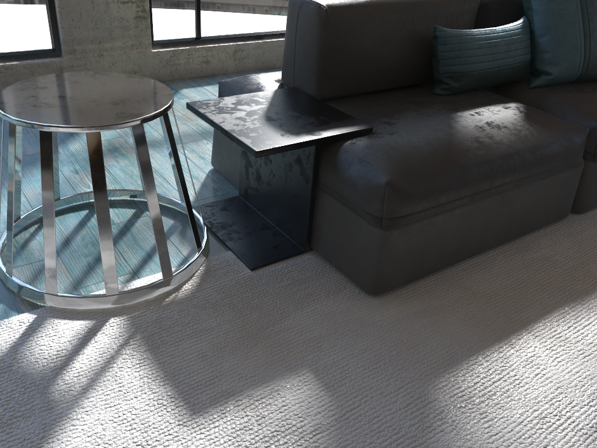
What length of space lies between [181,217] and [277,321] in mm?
618

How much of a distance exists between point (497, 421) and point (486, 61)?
4.35ft

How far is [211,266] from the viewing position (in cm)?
168

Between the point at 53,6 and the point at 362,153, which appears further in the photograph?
the point at 53,6

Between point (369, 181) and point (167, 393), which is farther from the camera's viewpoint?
point (369, 181)

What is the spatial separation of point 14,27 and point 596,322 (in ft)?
9.04

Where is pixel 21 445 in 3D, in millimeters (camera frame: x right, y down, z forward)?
(-550, 438, 1112)

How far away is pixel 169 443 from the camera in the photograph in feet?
3.75

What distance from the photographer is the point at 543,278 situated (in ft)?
5.74

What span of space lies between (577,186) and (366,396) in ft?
4.25

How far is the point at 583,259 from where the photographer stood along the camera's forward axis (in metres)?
1.86

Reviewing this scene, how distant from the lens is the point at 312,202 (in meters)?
1.69

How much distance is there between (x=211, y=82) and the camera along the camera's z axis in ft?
10.6

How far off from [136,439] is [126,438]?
0.02 metres

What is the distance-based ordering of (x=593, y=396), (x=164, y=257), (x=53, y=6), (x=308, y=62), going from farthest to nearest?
(x=53, y=6), (x=308, y=62), (x=164, y=257), (x=593, y=396)

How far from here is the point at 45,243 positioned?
142 centimetres

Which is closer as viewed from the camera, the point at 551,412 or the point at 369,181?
the point at 551,412

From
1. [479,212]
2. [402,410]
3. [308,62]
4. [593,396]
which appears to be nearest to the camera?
[402,410]

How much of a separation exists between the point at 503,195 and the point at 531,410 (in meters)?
0.71

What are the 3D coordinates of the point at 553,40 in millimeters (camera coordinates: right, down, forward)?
(985, -707, 2179)

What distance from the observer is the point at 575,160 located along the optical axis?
1.92m

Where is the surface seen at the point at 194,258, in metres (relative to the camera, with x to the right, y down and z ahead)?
(-0.30, 0.10, 1.64)

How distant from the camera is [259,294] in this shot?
1582mm
